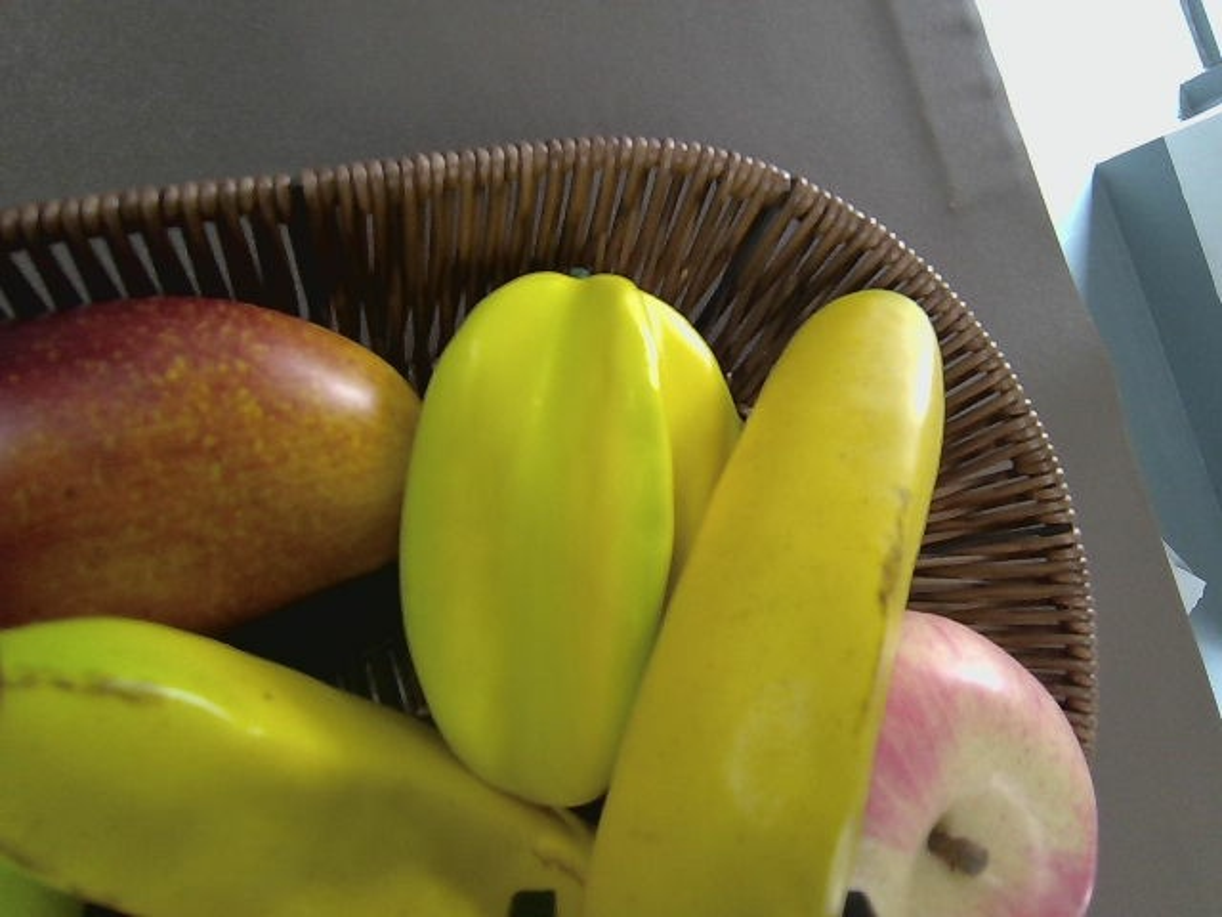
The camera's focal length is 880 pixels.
Planning a pinch grasp on the ridged yellow-green fruit at (x=545, y=554): how wide is it? I need it in inches. A rough figure will do. Tell me briefly.
Answer:
It's about 2 in across.
Tell me the distance from the viewpoint to the mango at (x=174, y=449). I need it in inches. A rough figure will do. Tell me briefly.
Answer:
5 in, roughly.
how long is the ridged yellow-green fruit at (x=545, y=554) actually, not in the image
I need it in inches. A rough figure will do. Tell me briefly.
Answer:
It's 3 in long.
